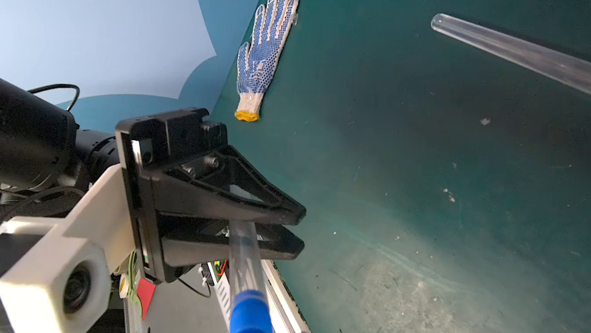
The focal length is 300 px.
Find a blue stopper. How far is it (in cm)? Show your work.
Location: (250, 323)
Opposite edges: (229, 325), (271, 325)
Size in the image = 271 - 229 = 42 px
True size ≈ 1.5 cm
Distance from the camera = focal length · true size / size in the image = 300 · 1.5 / 42 = 10.7 cm
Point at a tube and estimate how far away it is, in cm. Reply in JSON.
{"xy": [579, 73], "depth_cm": 19.8}
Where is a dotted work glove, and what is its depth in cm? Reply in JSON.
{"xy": [259, 55], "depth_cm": 53.3}
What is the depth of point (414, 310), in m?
0.25
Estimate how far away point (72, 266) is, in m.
0.10
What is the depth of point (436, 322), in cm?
23.8
